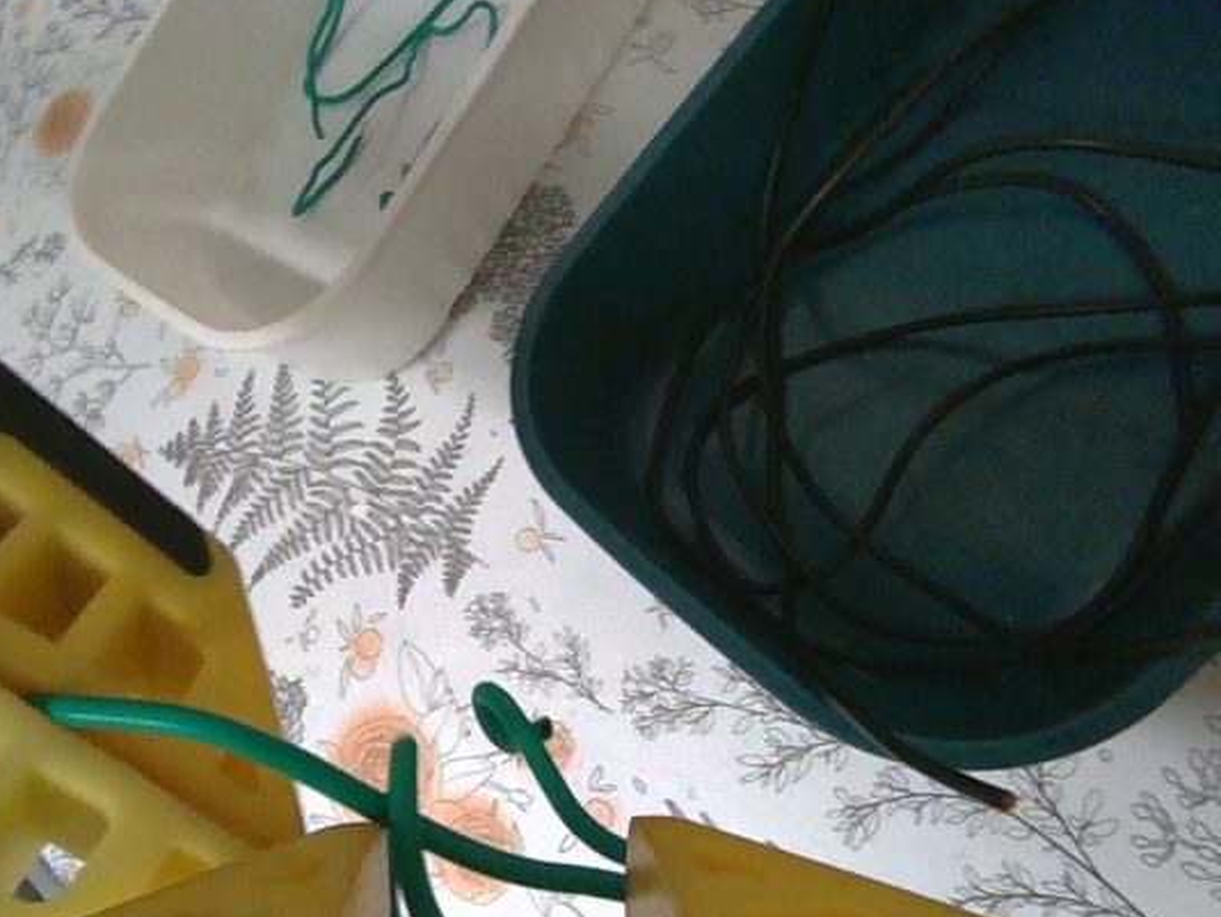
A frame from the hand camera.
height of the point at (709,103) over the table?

2.6 in

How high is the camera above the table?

10.2 in

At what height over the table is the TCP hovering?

6.7 in

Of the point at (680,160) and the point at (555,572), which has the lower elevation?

The point at (555,572)

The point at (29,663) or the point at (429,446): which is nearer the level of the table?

The point at (429,446)

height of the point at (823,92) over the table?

1.1 in

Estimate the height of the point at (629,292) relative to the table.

1.5 in

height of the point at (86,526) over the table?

7.7 in

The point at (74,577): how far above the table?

7.6 in

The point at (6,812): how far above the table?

7.9 in

